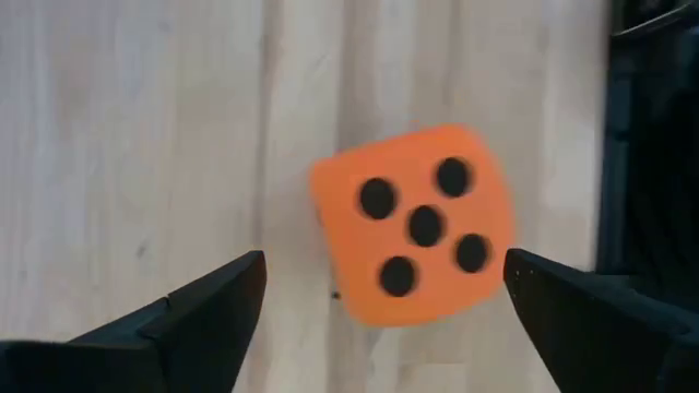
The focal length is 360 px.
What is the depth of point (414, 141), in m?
0.14
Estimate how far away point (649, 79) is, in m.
0.23
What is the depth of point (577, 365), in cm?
7.8
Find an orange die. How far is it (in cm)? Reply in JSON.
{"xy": [411, 195], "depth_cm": 14.2}
